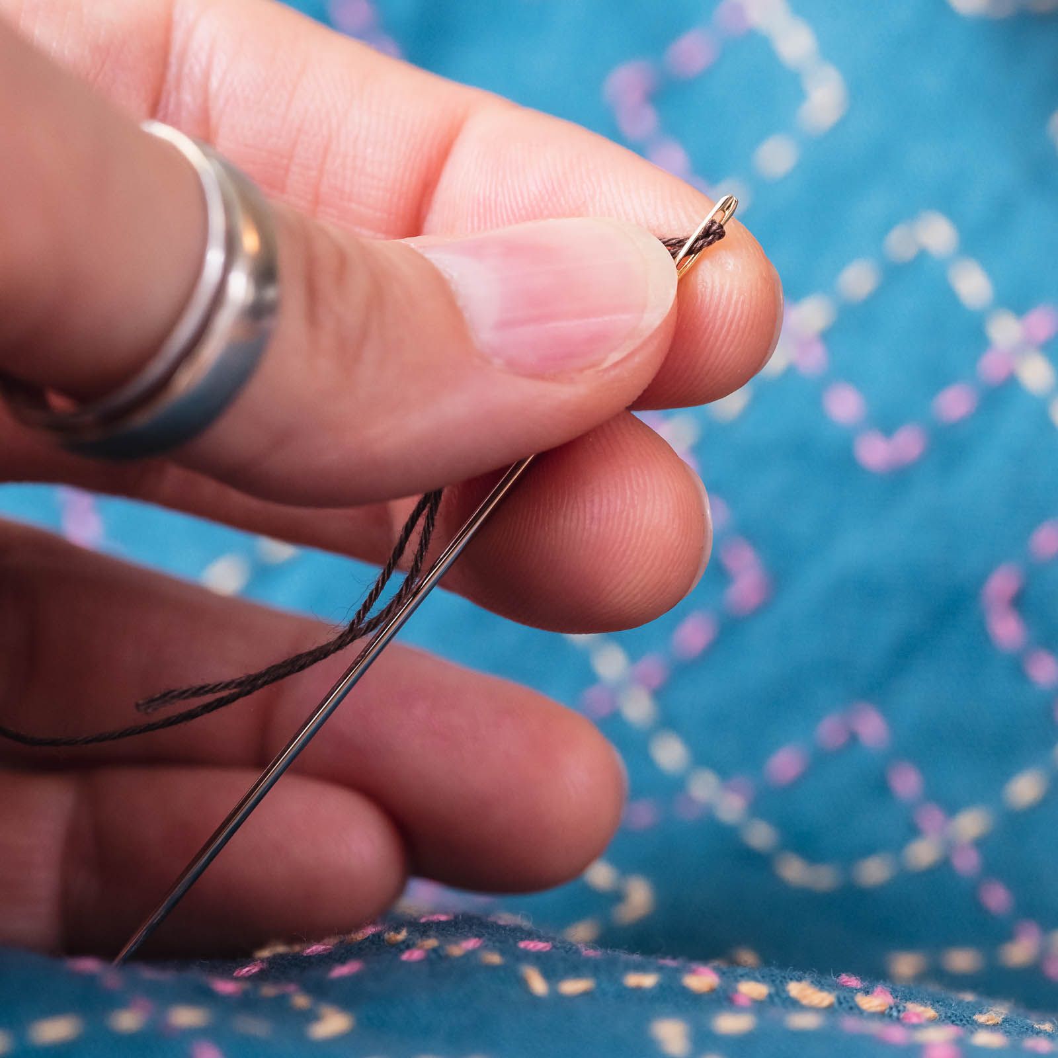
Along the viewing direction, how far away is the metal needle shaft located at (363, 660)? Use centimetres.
10.6 cm
